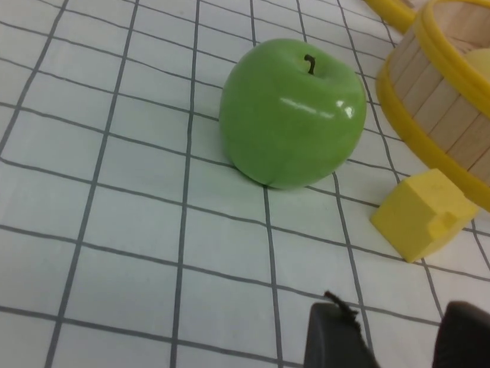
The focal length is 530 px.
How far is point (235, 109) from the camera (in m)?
0.28
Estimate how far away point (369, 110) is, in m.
0.41
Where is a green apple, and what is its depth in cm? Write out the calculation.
Location: (292, 104)
Edges: (252, 178), (326, 52)
Size in the image = √((326 − 252)² + (178 − 52)²) = 146 px
Real size ≈ 7.7 cm
Distance from the camera = focal length × real size ÷ size in the image = 530 × 7.7 ÷ 146 = 28.0 cm
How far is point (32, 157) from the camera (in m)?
0.27
